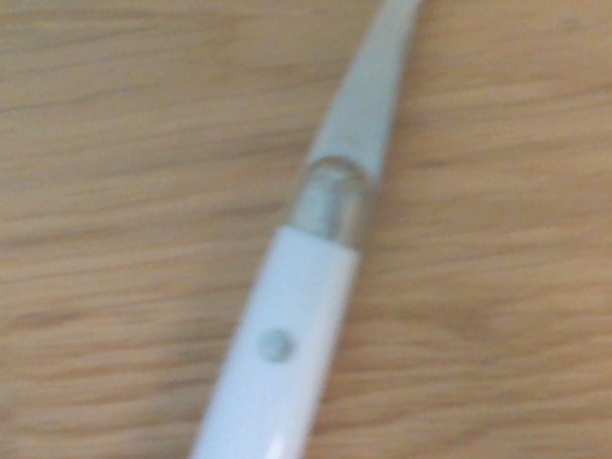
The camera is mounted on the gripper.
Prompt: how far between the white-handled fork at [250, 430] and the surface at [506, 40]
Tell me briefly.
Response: About 7.7 cm, straight-line.

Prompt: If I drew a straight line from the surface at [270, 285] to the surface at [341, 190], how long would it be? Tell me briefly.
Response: About 1.9 cm.

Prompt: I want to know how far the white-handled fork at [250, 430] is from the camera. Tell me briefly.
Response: About 17.8 cm from the camera.

